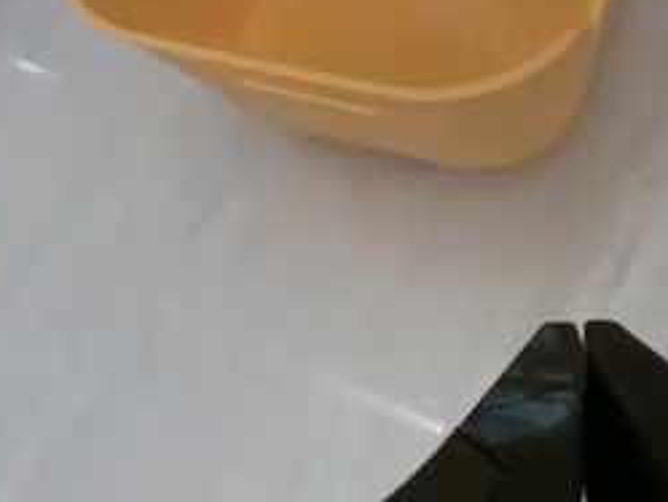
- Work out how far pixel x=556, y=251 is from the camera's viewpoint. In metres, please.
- 0.252 metres
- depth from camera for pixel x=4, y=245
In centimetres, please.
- 32.3 centimetres
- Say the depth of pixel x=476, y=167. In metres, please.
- 0.259 metres
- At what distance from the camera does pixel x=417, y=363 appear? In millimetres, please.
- 258 millimetres
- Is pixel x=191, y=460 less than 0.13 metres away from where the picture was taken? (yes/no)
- no
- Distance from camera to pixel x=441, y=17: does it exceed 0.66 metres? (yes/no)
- no
